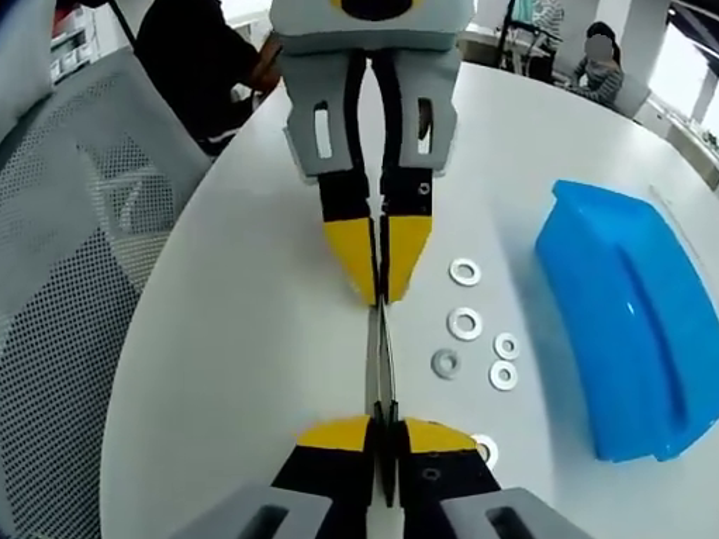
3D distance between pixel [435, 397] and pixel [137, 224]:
268 mm
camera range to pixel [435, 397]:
126 mm
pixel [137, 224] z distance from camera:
208 mm
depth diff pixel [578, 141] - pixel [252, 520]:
275 mm
